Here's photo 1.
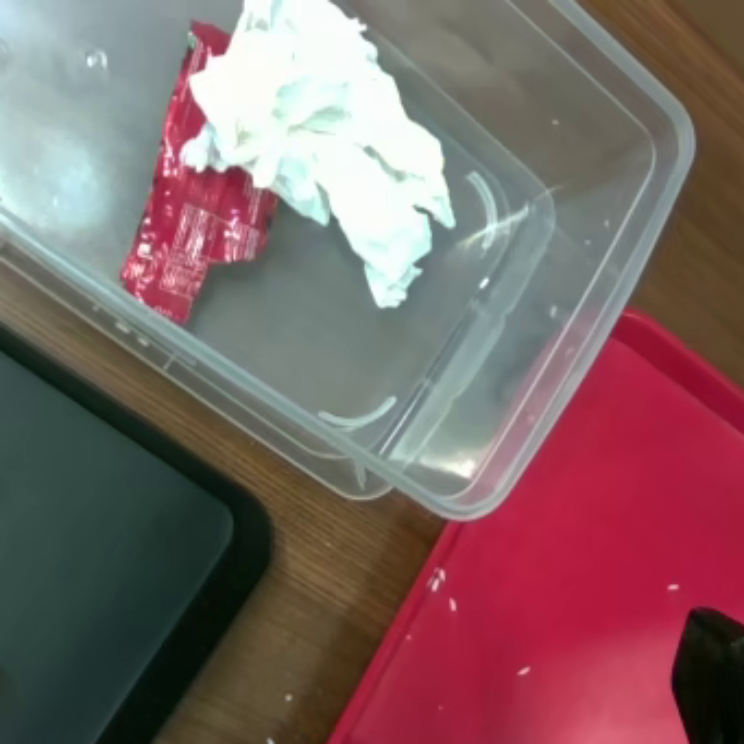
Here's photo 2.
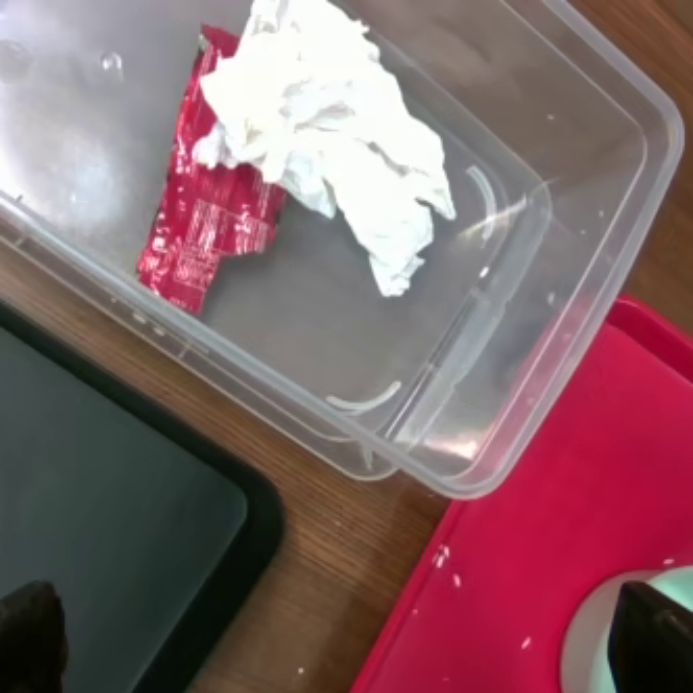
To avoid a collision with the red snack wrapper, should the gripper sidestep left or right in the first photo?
right

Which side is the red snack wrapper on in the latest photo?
left

